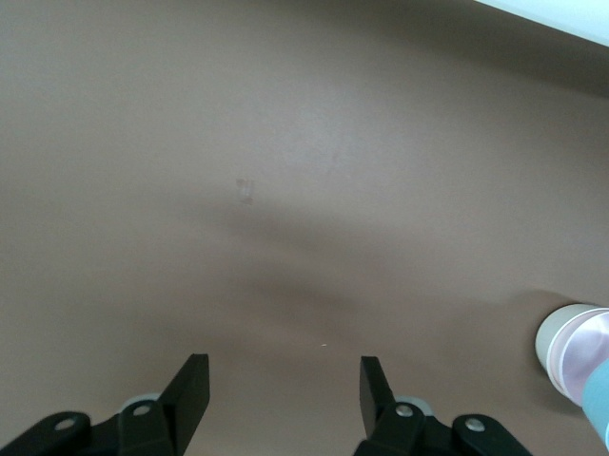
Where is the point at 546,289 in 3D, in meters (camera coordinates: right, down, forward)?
(0.305, 0.073, 0.466)

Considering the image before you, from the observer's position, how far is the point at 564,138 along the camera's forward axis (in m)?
0.434

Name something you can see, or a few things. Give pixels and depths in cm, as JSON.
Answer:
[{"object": "white bowl", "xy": [557, 333], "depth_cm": 43.3}]

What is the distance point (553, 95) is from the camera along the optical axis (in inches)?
16.77

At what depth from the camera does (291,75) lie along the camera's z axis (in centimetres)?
42.5

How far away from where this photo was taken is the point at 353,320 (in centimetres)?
47.8

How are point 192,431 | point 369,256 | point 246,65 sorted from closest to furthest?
point 192,431, point 246,65, point 369,256

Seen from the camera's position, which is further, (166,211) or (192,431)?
(166,211)

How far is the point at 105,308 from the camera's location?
47.5 centimetres

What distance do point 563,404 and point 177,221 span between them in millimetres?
562

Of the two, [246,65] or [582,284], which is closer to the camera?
[246,65]

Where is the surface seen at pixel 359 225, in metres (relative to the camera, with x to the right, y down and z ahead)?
(0.064, -0.008, 0.457)

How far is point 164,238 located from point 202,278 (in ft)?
0.226

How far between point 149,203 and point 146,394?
258 millimetres

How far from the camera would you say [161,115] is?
43.4cm

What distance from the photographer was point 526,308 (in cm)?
47.1

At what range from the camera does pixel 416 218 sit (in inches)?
17.87

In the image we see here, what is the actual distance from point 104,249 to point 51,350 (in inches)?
6.23
